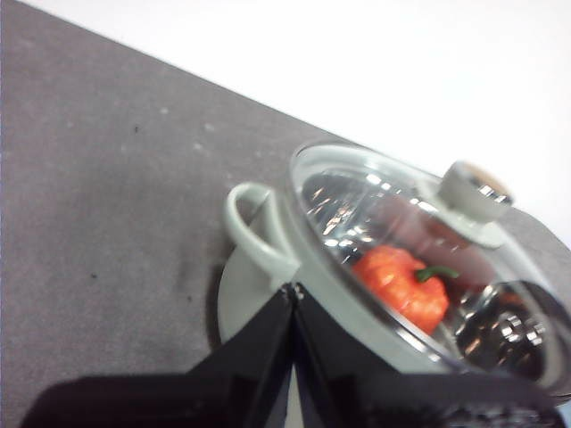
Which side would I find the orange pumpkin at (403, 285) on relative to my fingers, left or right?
Right.
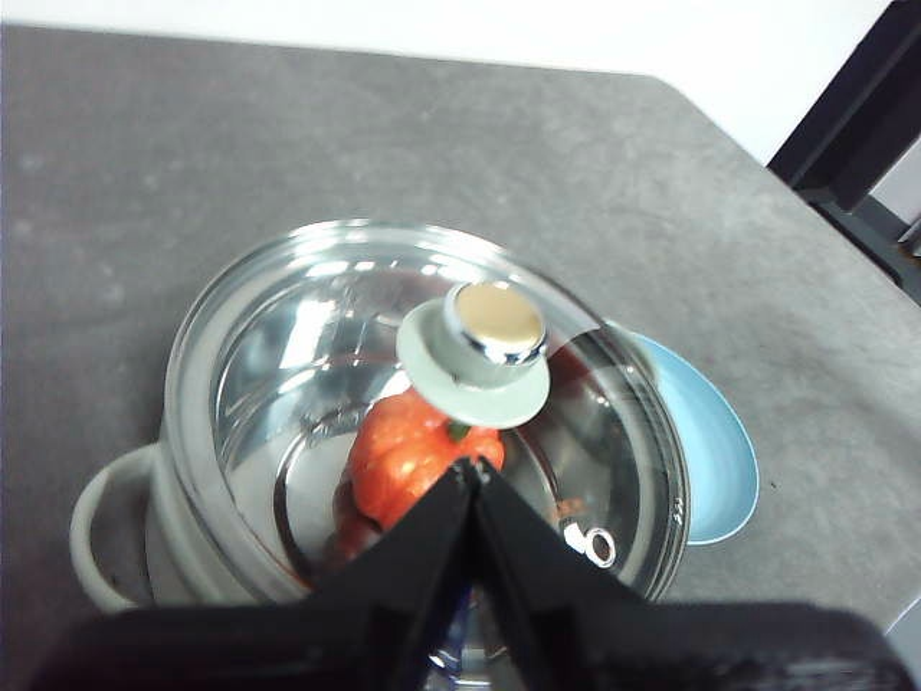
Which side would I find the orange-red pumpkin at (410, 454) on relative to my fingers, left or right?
Left.
